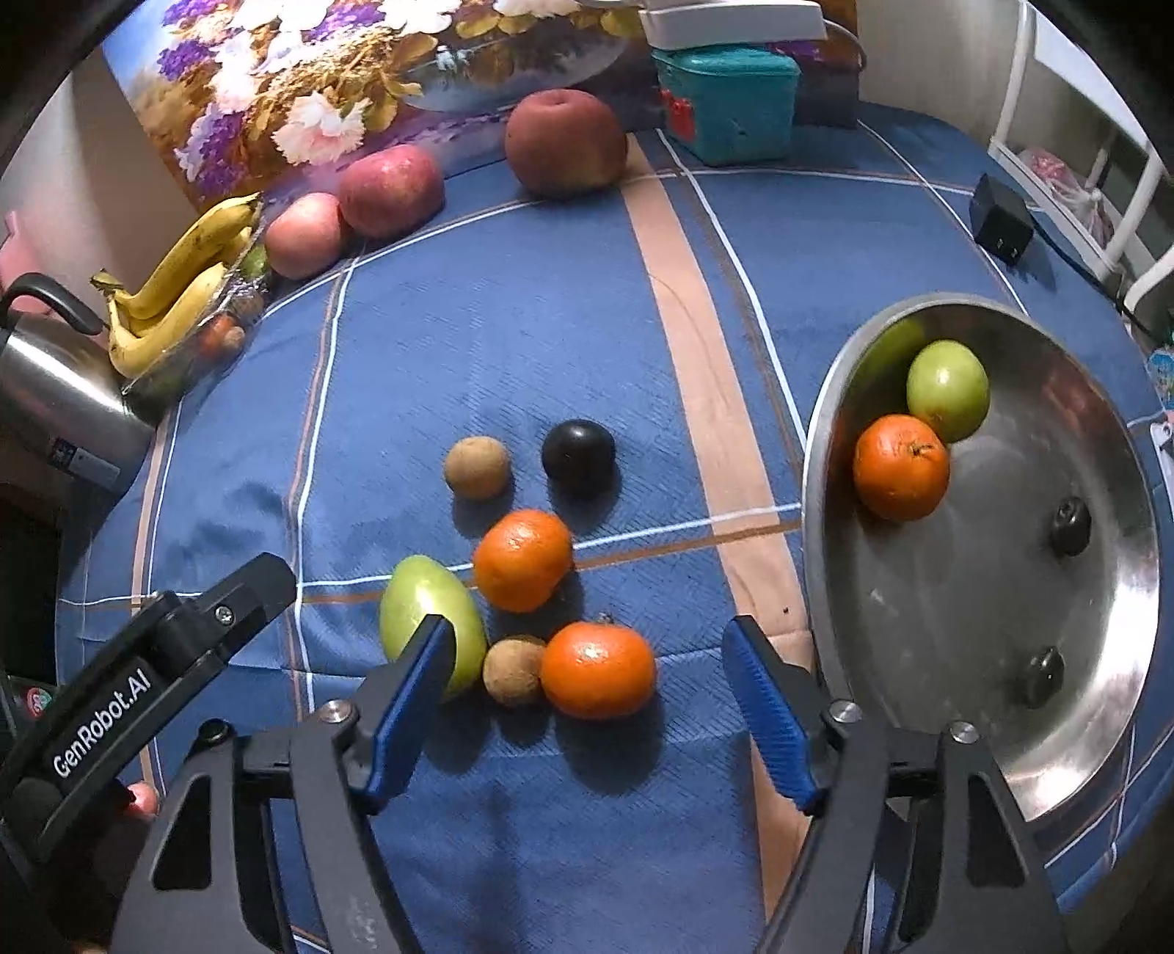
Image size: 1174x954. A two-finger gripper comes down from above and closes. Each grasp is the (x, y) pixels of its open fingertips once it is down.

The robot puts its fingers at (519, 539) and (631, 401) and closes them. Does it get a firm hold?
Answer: No

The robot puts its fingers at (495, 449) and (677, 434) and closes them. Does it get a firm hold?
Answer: No

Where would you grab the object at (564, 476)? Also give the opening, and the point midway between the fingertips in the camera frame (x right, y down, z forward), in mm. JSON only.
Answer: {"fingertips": [[529, 473], [637, 451]], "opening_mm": 43, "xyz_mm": [-1, -16, 172]}

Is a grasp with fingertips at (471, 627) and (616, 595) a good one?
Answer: No

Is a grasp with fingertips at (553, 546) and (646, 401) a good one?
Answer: No

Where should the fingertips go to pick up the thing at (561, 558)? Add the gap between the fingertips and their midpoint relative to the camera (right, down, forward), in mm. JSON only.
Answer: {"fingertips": [[500, 632], [566, 503]], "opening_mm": 53, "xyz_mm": [-19, 23, 161]}

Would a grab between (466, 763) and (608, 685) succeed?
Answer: No

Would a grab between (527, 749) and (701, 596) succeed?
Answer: Yes

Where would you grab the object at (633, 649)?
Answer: [[529, 713], [684, 623]]

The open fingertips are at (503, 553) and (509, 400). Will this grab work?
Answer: No

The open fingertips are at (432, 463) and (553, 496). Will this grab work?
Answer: No

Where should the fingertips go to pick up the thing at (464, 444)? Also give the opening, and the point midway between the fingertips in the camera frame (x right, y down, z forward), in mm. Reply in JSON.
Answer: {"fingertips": [[445, 518], [524, 432]], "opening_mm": 48, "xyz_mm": [-41, -12, 179]}

